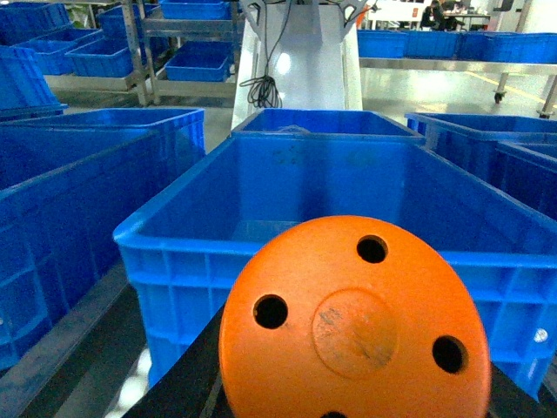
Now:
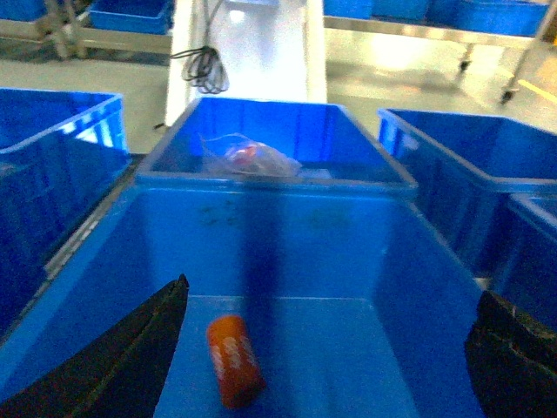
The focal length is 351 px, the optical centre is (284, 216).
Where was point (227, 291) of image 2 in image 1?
[290, 217]
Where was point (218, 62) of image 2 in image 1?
[275, 88]
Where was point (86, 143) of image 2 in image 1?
[184, 137]
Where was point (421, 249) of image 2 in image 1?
[425, 165]
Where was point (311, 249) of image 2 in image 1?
[349, 183]
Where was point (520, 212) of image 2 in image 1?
[504, 150]
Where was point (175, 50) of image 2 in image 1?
[241, 80]
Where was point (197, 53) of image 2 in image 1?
[259, 82]
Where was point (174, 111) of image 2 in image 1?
hidden
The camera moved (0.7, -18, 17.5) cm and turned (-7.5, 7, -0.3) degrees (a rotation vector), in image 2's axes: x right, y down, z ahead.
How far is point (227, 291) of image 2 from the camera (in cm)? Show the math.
Match in image 1: (290, 217)
Lens distortion: small
With the camera's turn undone = (290, 217) rotated by (7.5, -7, 0.3) degrees = (247, 171)
Parallax in y = 171 − 291 = -120 px
Pixels from centre = 171 − 216 = -45 px
Depth = (focal length × move down − pixels from centre × move ahead) / parallax = (351 × (-18) − (-45) × 17.5) / (-120) = (-6318 − (-787.5)) / (-120) = -5530.5 / (-120) = 46.1 cm
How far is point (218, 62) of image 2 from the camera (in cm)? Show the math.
Match in image 1: (275, 88)
Lens distortion: small
With the camera's turn undone = (275, 88) rotated by (7.5, -7, 0.3) degrees = (231, 31)
Parallax in y = 31 − 62 = -31 px
Pixels from centre = 31 − 216 = -185 px
Depth = (focal length × move down − pixels from centre × move ahead) / parallax = (351 × (-18) − (-185) × 17.5) / (-31) = (-6318 − (-3237.5)) / (-31) = -3080.5 / (-31) = 99.4 cm
